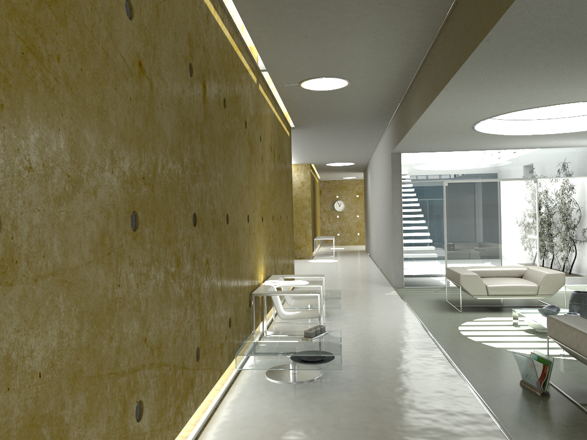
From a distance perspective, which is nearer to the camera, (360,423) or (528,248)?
(360,423)

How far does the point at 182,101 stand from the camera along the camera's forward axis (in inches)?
126

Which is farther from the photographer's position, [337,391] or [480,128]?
[480,128]

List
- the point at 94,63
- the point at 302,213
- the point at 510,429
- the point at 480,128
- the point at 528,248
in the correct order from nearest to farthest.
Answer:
1. the point at 94,63
2. the point at 510,429
3. the point at 480,128
4. the point at 528,248
5. the point at 302,213

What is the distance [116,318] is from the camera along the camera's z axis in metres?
2.18

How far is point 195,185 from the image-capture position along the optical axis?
11.2 ft

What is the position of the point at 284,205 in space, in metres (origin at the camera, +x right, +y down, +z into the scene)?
(-0.17, -0.26, 8.92)

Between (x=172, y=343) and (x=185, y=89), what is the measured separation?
1584 mm

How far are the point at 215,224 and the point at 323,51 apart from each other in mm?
2748

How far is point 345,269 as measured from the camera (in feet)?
45.6

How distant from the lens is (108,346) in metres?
2.10

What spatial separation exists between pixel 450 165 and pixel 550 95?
4.63m

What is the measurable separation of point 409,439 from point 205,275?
5.75 feet

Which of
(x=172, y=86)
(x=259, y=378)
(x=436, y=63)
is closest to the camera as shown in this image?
(x=172, y=86)

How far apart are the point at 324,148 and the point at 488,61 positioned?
962cm

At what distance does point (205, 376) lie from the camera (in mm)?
3572

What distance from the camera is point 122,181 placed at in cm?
227

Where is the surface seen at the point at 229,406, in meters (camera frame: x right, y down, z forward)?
(-0.49, 1.44, 3.93)

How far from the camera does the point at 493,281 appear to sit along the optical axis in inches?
301

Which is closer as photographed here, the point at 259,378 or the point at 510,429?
the point at 510,429

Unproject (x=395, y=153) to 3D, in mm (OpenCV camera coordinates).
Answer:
(2052, -1328, 10195)

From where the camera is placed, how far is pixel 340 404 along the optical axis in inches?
155

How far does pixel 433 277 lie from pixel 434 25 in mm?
6167
